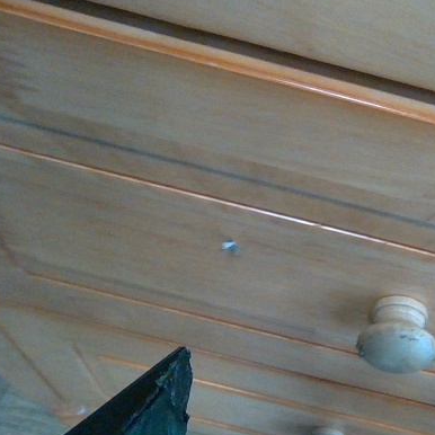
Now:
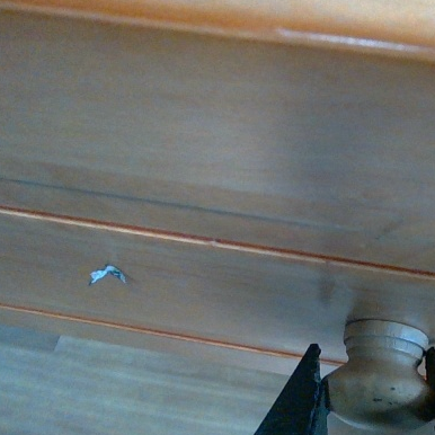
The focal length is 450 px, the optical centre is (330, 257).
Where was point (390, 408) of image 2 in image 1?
moved
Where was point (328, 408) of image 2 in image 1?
on the gripper
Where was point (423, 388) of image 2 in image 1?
on the gripper
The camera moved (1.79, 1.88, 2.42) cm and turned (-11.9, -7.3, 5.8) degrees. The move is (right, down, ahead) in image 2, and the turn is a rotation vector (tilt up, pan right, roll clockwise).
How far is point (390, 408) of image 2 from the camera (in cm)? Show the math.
Same point in image 1: it moved, so can't triangulate
Estimated depth ≈ 8.3 cm
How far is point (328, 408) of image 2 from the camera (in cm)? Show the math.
Same point in image 1: it moves with the camera, so can't triangulate
Estimated depth ≈ 8.5 cm
